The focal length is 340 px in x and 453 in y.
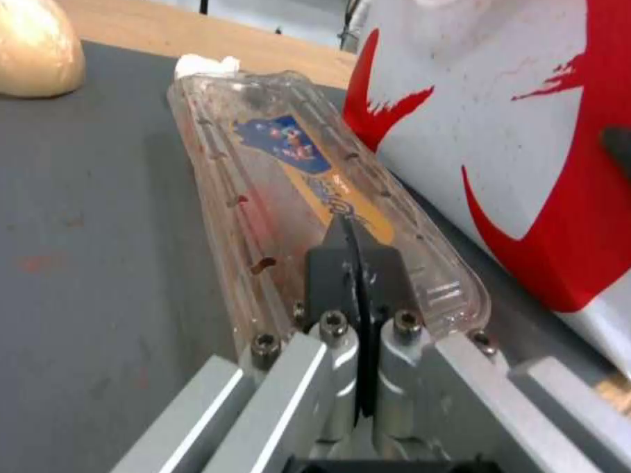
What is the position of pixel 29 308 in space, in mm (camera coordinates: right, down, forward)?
(-101, 19, 117)

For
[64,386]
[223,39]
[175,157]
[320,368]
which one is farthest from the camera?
[223,39]

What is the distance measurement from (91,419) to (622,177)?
0.243m

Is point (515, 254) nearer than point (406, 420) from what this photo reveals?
No

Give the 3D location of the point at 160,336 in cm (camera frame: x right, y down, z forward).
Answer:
(-5.8, 2.8, 12.5)

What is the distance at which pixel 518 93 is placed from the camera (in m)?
0.197

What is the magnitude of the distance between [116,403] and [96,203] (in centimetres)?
8.8

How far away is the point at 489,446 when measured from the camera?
6.7 centimetres

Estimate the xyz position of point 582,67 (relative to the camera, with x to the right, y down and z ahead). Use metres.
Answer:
(0.137, -0.065, 0.170)

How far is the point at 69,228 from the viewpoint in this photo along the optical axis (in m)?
0.146

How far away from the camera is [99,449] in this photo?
96mm

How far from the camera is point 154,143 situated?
0.215m

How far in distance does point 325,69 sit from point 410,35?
0.312m

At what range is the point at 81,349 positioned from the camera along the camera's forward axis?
113 millimetres

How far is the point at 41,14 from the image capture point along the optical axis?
21.0 centimetres

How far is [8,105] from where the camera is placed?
7.65 inches

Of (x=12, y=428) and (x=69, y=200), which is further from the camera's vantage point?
(x=69, y=200)

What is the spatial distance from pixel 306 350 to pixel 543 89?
185 mm

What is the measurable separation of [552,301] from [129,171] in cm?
26.4

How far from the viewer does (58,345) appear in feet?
0.367

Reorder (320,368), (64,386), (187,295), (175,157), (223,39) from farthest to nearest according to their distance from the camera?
(223,39)
(175,157)
(187,295)
(64,386)
(320,368)

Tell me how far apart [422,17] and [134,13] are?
38.4cm

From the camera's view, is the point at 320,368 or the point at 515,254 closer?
the point at 320,368
